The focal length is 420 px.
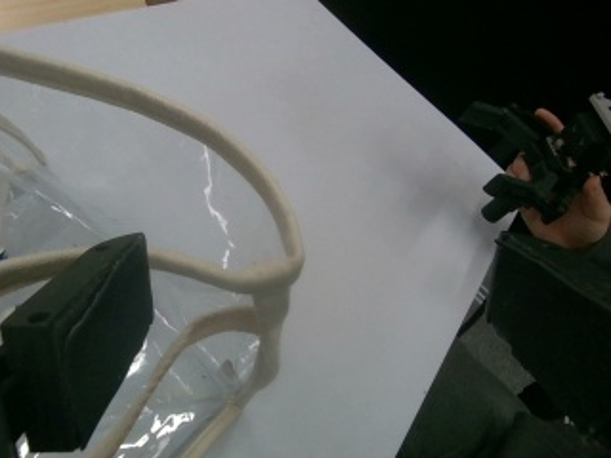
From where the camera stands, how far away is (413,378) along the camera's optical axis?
37.2cm

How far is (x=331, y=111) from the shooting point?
52.3cm

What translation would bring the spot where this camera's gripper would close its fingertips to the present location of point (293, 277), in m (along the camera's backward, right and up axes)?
(0.002, -0.006, -0.006)

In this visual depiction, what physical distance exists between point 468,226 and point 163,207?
1.228 feet

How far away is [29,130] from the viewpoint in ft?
1.05

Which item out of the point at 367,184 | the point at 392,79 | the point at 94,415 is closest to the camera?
the point at 94,415

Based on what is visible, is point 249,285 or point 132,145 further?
point 132,145

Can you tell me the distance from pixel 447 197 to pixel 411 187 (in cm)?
5.8

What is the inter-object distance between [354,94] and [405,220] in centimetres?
19.9

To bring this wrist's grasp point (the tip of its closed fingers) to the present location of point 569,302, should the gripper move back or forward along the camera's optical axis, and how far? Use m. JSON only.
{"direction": "back", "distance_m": 0.040}

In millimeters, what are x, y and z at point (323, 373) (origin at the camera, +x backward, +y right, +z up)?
(-333, 14, -116)

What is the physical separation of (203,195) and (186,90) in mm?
132

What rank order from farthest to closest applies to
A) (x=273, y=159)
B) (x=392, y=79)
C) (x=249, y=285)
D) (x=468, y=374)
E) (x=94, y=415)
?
(x=392, y=79), (x=468, y=374), (x=273, y=159), (x=249, y=285), (x=94, y=415)

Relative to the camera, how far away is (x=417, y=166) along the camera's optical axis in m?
0.55

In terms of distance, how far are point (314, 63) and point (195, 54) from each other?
17.0 centimetres

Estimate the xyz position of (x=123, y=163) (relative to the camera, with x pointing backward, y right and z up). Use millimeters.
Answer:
(-347, -158, 57)

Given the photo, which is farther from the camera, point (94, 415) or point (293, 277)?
point (293, 277)

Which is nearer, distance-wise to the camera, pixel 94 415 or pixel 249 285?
pixel 94 415

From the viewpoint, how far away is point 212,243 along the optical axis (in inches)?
13.73

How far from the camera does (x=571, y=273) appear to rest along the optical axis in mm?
77

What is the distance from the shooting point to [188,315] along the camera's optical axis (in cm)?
30.6

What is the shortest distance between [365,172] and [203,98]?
0.20m

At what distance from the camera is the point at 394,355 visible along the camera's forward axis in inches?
14.78

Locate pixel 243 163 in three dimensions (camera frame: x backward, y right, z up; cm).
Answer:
(-12.7, -1.9, 2.0)

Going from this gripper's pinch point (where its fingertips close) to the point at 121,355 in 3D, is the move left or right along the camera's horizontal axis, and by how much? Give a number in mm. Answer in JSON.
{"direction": "left", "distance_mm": 38}

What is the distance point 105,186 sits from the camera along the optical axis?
32.9cm

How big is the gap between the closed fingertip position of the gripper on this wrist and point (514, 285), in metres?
0.05
